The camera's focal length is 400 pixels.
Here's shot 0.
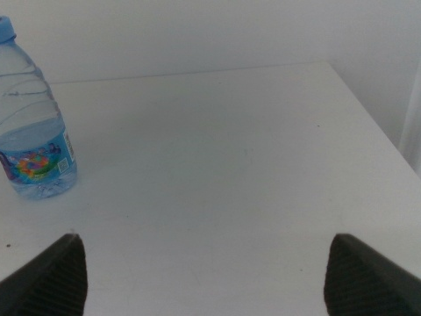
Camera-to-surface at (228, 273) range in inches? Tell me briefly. Depth: 11.7 inches.
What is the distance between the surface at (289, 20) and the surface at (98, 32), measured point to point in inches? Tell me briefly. Somewhere around 10.9 inches.
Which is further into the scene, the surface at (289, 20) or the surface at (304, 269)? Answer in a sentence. The surface at (289, 20) lies farther out.
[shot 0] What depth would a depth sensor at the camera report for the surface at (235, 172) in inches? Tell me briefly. About 15.8 inches.
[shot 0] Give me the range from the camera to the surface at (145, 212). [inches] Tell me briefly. Roughly 14.0 inches from the viewpoint.
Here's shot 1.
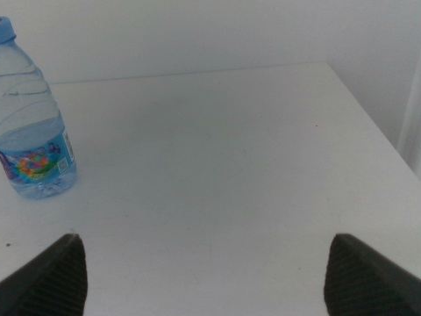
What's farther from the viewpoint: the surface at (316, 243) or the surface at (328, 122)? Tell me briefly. Probably the surface at (328, 122).
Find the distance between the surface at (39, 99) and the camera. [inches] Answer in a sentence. Its depth is about 13.1 inches.
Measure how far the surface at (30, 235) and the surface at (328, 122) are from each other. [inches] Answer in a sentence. It comes to 13.6 inches.
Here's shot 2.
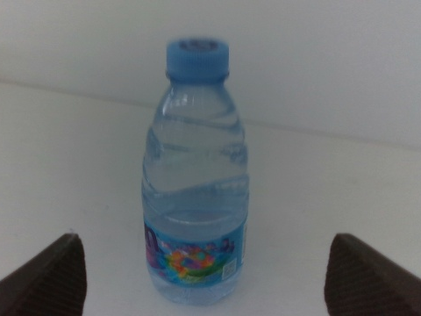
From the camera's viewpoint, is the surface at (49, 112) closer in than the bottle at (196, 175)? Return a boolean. False
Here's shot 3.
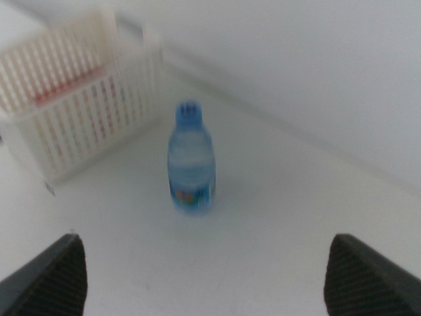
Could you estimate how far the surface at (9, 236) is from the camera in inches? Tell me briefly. Depth: 20.5 inches.
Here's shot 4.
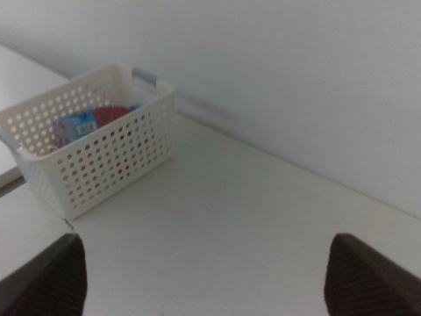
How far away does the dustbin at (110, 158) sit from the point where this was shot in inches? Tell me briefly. About 24.5 inches.
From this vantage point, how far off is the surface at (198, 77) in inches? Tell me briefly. Estimated at 30.4 inches.
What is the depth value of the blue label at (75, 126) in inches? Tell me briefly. 26.0 inches.
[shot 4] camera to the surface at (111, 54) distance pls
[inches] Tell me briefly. Approximately 36.3 inches.
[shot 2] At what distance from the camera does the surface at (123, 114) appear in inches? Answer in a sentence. The camera is 19.9 inches from the surface at (123, 114).
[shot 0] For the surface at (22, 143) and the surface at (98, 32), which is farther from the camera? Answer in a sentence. The surface at (98, 32) is farther.
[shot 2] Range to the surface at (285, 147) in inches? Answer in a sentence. I'd estimate 17.8 inches.
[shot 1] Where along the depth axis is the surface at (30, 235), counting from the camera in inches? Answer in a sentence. I'd estimate 13.1 inches.
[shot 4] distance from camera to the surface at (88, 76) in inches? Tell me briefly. 28.8 inches or so.
